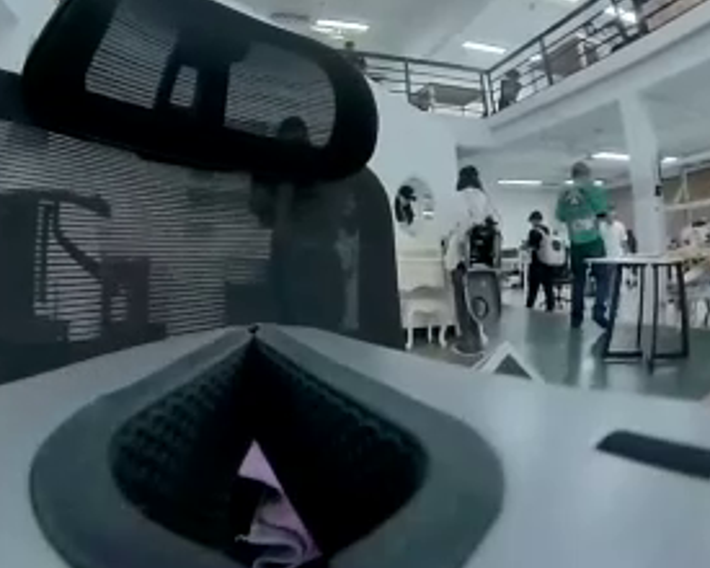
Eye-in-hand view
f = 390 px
What's the distance from my viewpoint to the surface at (409, 277)? (in m)
Answer:
about 3.19 m
How far does the camera sit from the surface at (344, 264)? (in m)
Answer:
about 0.42 m
Report the depth value at the surface at (308, 19). (in m)
Answer:
about 6.28 m
